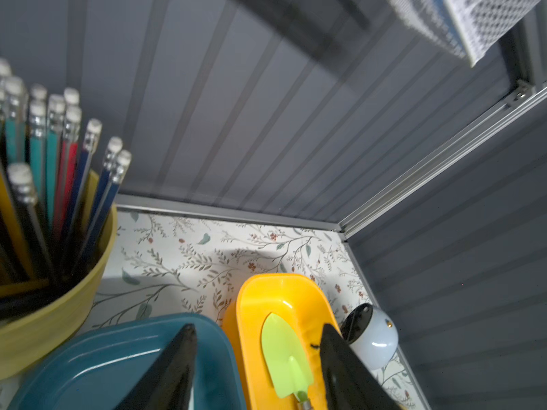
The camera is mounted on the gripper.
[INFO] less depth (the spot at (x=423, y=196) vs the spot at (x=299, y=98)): spot at (x=299, y=98)
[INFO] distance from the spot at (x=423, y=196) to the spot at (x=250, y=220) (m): 0.42
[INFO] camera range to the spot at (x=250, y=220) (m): 0.46
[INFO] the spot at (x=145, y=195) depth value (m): 0.36
